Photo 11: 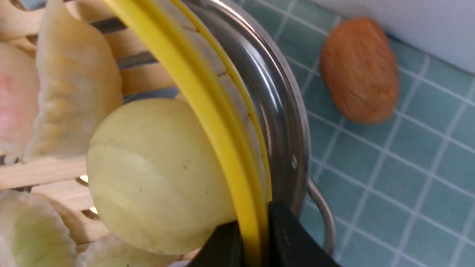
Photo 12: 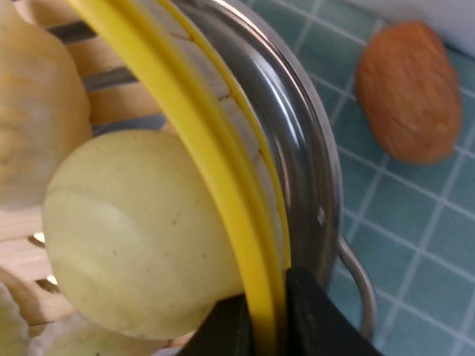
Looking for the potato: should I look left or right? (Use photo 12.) right
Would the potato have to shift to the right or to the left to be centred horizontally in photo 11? left
